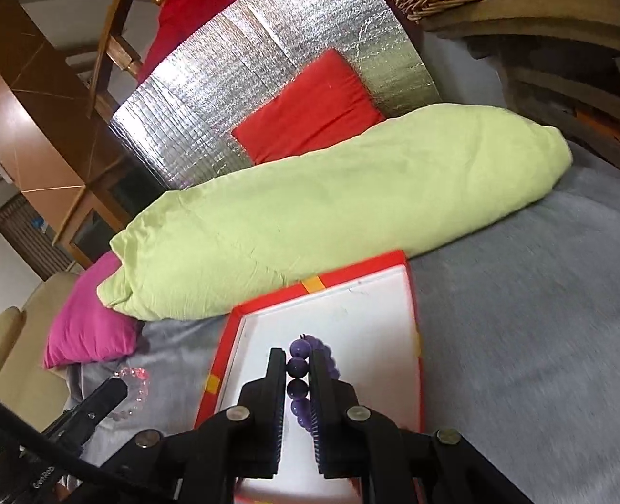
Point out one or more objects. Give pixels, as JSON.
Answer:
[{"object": "grey bedcover", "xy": [551, 350]}, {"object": "pink bracelet", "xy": [133, 391]}]

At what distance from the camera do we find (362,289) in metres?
0.346

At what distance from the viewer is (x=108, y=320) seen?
0.561m

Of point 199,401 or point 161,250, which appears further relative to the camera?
point 161,250

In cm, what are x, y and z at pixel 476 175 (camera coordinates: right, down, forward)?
(17.7, -8.4, 26.9)

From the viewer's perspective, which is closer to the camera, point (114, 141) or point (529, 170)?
point (529, 170)

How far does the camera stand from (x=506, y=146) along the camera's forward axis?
251mm

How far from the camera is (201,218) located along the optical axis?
17.10 inches

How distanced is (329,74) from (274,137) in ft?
0.810

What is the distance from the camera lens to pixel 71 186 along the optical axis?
780 millimetres

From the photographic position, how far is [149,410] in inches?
16.59

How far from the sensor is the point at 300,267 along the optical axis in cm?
37.2

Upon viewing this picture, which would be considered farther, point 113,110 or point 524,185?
point 113,110

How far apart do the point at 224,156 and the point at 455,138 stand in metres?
0.821

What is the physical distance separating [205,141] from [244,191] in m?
0.616

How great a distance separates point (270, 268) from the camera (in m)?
0.385

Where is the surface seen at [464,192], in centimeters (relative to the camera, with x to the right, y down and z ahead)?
(16.4, -6.6, 27.7)

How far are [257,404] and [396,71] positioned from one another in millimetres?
884
